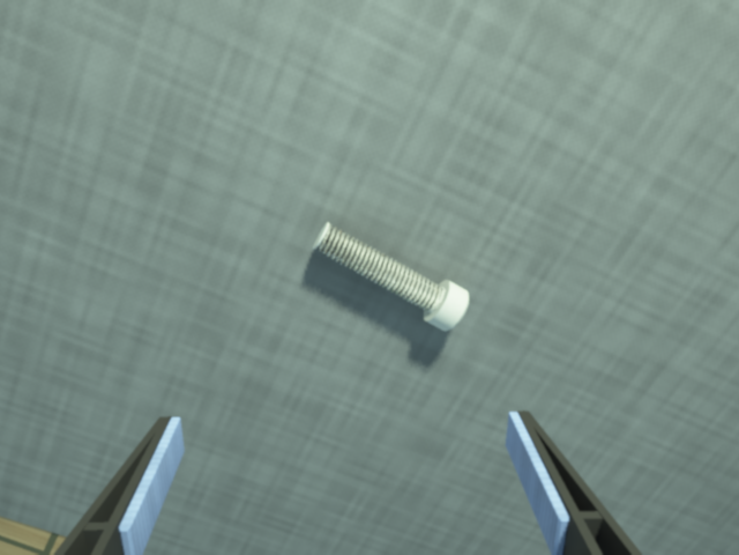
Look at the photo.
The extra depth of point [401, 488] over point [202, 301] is 40 millimeters.
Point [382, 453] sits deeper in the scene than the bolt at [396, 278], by 49 millimeters.
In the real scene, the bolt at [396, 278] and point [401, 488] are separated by 117 millimeters, point to point.
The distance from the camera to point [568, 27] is 203 millimeters.
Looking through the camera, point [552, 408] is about 264 millimeters away.
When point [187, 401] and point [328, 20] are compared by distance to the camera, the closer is point [328, 20].
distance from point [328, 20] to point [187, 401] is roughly 169 millimeters
